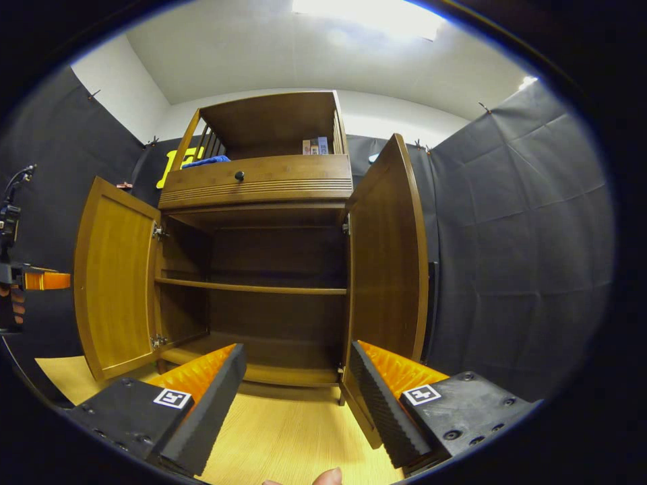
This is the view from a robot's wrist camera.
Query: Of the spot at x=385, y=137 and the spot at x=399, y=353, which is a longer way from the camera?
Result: the spot at x=385, y=137
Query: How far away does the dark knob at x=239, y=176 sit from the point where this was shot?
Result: ~51.4 centimeters
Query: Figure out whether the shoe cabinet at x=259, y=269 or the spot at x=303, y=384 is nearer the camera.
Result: the spot at x=303, y=384
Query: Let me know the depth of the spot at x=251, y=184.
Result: ~52.9 centimeters
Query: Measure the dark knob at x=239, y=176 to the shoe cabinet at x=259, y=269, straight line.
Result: ~46.4 centimeters
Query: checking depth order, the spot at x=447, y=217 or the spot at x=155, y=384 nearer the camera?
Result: the spot at x=155, y=384
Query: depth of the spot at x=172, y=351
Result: ~49.1 centimeters
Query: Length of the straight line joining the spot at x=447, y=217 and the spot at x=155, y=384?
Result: ~134.0 centimeters
